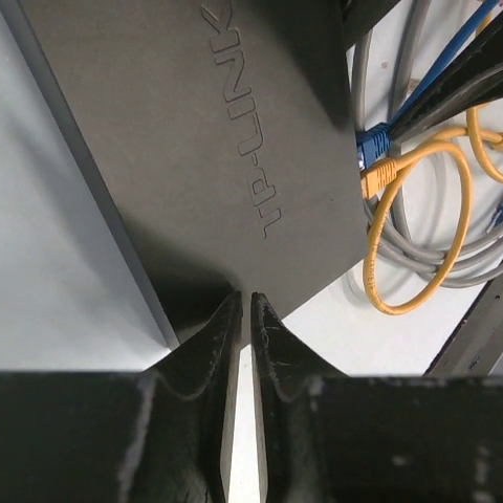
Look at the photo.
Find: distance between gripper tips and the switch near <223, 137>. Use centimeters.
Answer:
5.8 centimetres.
